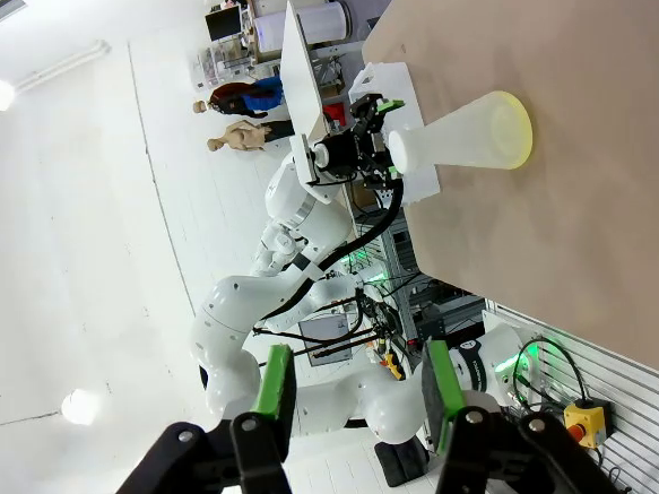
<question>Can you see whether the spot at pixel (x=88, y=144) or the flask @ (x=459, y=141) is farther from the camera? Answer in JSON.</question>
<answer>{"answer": "spot at pixel (x=88, y=144)"}</answer>
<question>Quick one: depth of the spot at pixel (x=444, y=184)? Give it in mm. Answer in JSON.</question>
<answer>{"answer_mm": 748}</answer>
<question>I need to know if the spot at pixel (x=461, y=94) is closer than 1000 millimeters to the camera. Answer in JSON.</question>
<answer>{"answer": true}</answer>
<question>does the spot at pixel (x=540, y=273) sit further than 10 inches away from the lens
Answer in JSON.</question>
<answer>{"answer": true}</answer>
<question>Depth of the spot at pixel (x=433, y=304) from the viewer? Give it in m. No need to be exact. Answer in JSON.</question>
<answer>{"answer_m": 2.28}</answer>
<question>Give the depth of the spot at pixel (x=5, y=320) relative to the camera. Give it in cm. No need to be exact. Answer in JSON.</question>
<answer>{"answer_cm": 350}</answer>
